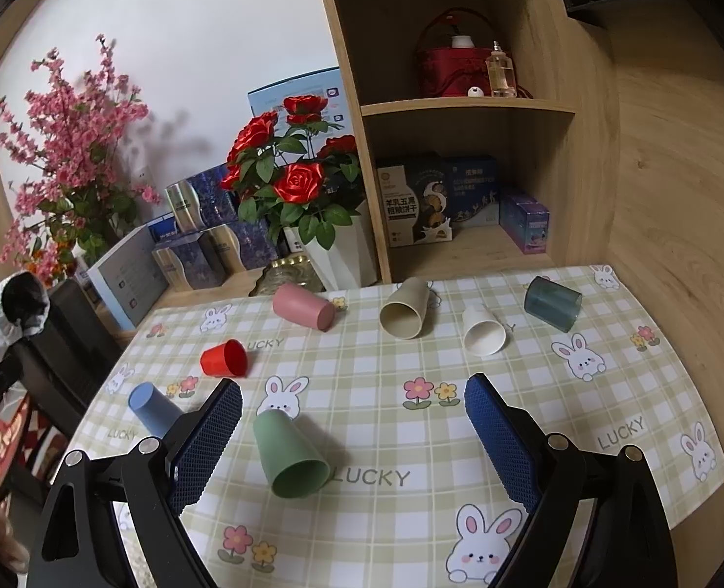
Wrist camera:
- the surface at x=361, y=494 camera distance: 0.292m
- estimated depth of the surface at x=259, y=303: 0.664m
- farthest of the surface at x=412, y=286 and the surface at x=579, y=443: the surface at x=412, y=286
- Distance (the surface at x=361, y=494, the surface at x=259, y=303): 0.487m
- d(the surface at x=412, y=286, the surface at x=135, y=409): 0.479m
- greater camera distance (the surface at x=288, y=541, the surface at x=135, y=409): the surface at x=135, y=409
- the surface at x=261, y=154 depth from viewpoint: 0.443m
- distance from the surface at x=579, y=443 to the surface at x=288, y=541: 0.370m
